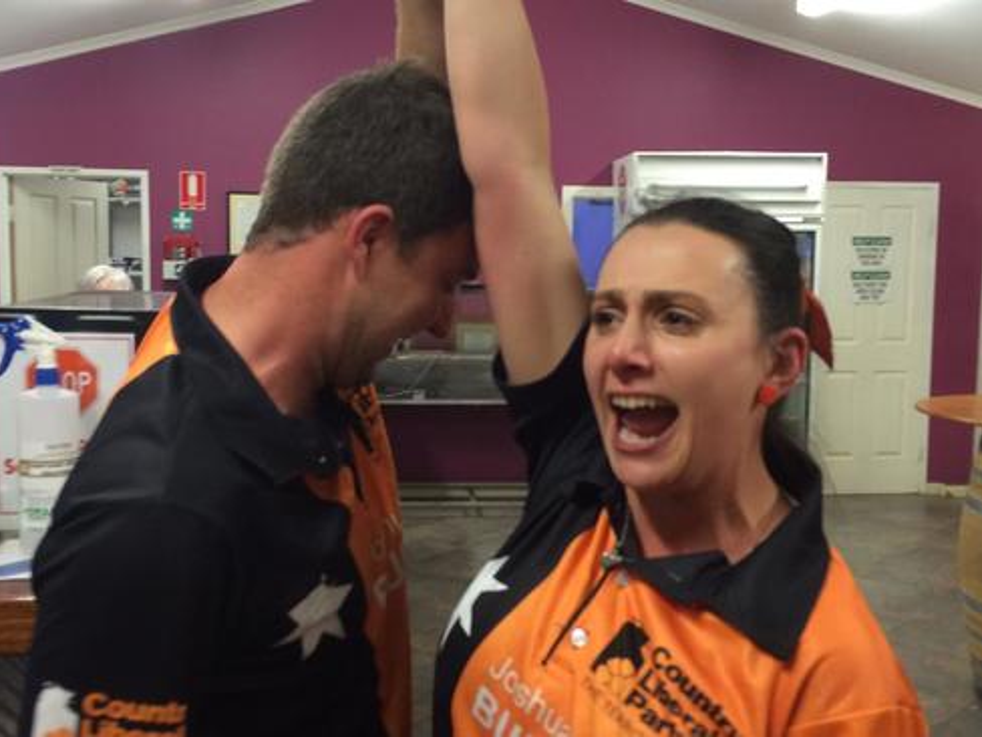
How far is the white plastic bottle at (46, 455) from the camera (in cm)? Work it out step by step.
Opposite edges: (29, 329), (29, 556)
Physical size ≈ 33.0 cm
Size in pixels = 556 − 329 = 227 px
Focal length ≈ 1020 px
Depth = focal length × physical size ÷ size in pixels = 1020 × 33.0 ÷ 227 = 148.3 cm
